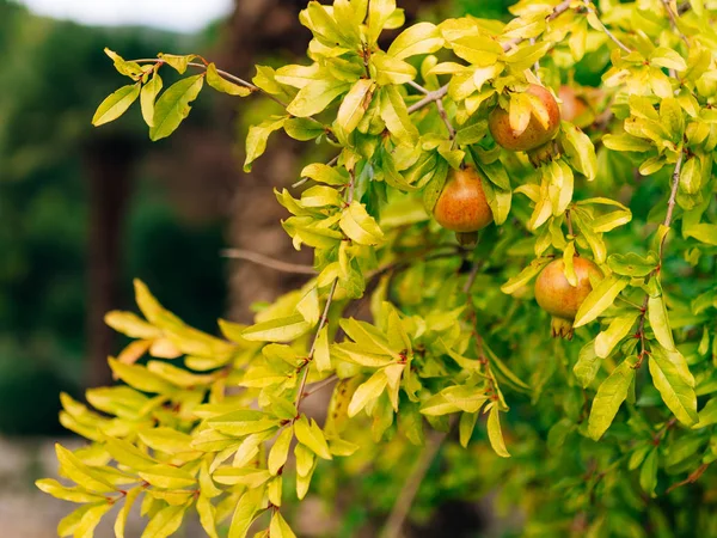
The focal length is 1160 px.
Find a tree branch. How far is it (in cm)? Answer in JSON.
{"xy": [268, 262], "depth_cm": 129.5}
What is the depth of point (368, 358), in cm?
98.9
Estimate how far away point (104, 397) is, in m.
1.219
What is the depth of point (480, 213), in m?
0.993
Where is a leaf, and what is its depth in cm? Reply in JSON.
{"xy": [610, 398], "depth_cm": 95.6}
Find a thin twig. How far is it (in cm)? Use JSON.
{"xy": [314, 343], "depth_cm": 98.2}
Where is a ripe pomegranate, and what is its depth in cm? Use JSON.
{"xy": [564, 292], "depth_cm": 96.5}
